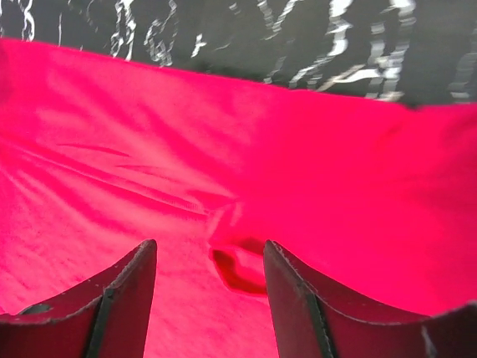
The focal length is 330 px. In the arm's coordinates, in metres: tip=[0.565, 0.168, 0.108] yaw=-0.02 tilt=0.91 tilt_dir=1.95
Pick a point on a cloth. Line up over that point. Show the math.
Cloth: pixel (93, 155)
Spot straight below the gripper: (269, 224)
Gap right in the picture ≈ -0.169 m
Gap up in the picture ≈ 0.058 m
Picture right, in the arm's axes = (cos(yaw), sin(yaw)) = (cos(-0.02), sin(-0.02)) = (1.000, -0.020)
Picture up, in the arm's axes = (-sin(yaw), cos(yaw)) = (0.020, 1.000)
Move = gap right * picture right + gap up * picture up = -0.169 * (1.000, -0.020) + 0.058 * (0.020, 1.000) = (-0.168, 0.061) m
New position = tip + move = (0.565, 0.168) + (-0.168, 0.061) = (0.397, 0.229) m
Distance to move = sqrt((-0.168)^2 + 0.061^2) = 0.179 m
Lined up already (within 0.02 m)? 0.179 >= 0.02, so no
